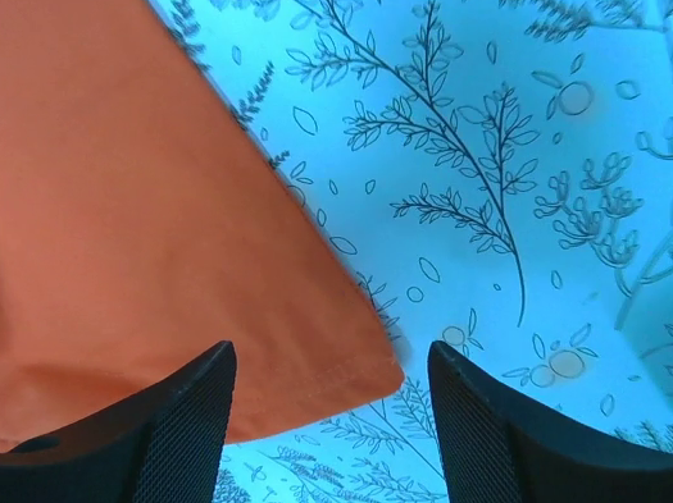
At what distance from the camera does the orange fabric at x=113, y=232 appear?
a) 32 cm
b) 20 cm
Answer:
b
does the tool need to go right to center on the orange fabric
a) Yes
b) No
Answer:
b
